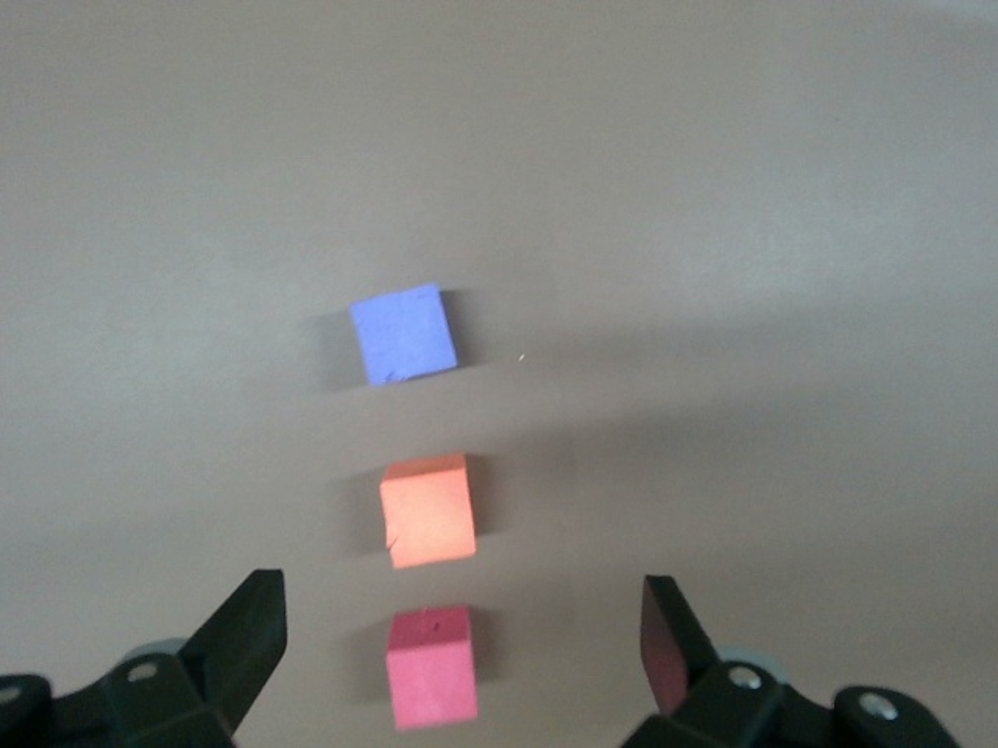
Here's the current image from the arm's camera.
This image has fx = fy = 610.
- At what distance from the camera does the red-pink cube at 431,661 appear in m? Format: JSON
- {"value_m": 0.434}
- Side of the orange block with respect to the end effector: left or right? Format: JSON
- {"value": "left"}
- In the wrist view, how should the gripper be shifted to sit in line with the red-pink cube at 431,661 in m? Format: JSON Positive means right and up.
- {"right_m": -0.043, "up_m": -0.163}
- What's the vertical misalignment between the gripper heading and the purple-blue cube at 403,334, seen in the wrist cam in m? Format: JSON Count up as positive.
- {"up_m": 0.072}
